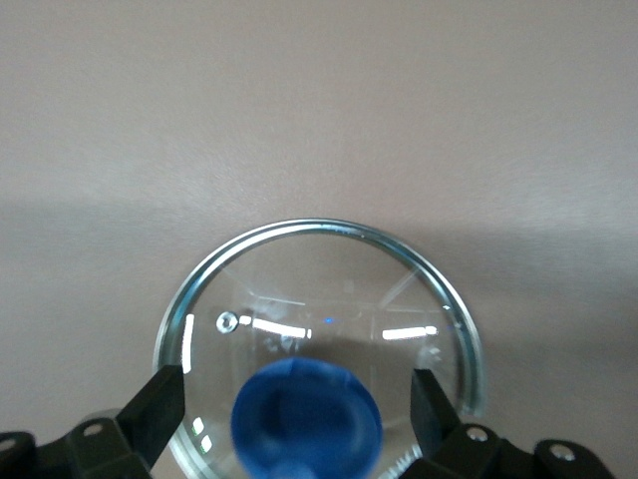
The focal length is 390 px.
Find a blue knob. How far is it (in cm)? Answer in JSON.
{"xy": [306, 419], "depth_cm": 16.2}
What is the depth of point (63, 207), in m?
0.211
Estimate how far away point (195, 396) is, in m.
0.205
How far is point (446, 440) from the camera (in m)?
0.106
